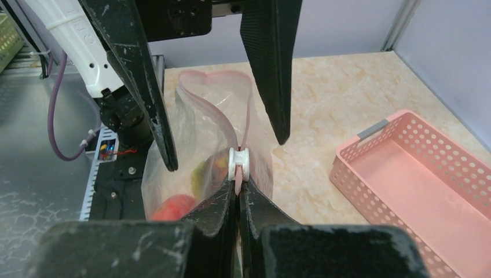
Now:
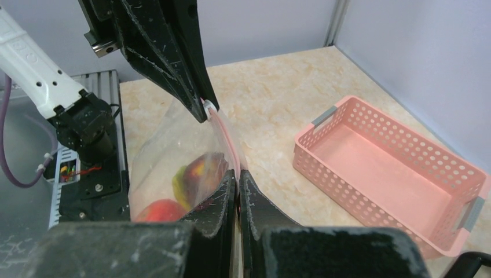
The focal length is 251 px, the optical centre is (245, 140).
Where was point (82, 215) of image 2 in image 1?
[113, 194]
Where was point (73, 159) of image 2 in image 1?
[113, 139]
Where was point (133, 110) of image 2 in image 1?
[173, 97]
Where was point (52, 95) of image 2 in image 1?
[102, 78]
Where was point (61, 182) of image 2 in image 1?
[99, 159]
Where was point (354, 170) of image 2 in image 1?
[398, 193]
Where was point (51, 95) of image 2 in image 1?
[101, 77]
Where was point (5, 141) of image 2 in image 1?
[58, 113]
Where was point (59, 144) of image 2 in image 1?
[102, 123]
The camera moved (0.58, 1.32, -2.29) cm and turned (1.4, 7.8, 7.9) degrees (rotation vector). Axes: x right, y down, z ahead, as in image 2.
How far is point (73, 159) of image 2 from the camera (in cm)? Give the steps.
Same point in image 1: (113, 139)
Lens distortion: small
Corrected for the turn = (113, 139) rotated by (-1.4, -7.8, -7.9) degrees = (67, 168)
Disparity in y = 168 - 159 = 9 px, too small to triangulate
Depth by eye ≈ 51.3 cm
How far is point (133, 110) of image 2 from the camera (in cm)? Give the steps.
Same point in image 1: (173, 97)
Lens distortion: small
Corrected for the turn = (173, 97) rotated by (-1.4, -7.8, -7.9) degrees = (130, 114)
Disparity in y = 114 - 110 = 4 px, too small to triangulate
Depth by eye ≈ 61.6 cm
